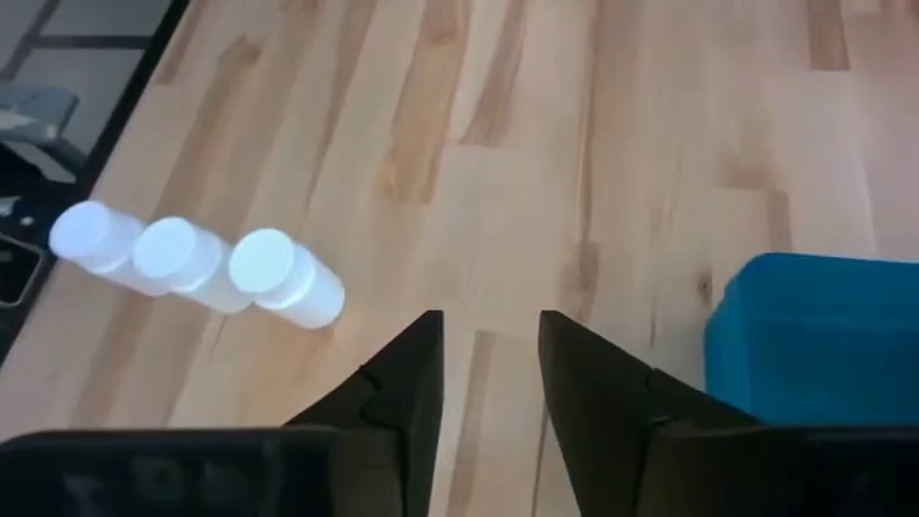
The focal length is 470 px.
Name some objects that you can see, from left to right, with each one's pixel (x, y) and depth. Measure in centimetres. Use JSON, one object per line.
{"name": "white plastic bottle", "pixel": [99, 239], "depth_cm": 26.2}
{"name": "white plastic bottle", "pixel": [175, 253], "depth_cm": 25.0}
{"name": "white plastic bottle", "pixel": [282, 276], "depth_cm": 23.5}
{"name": "blue plastic bin", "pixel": [793, 339], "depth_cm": 25.5}

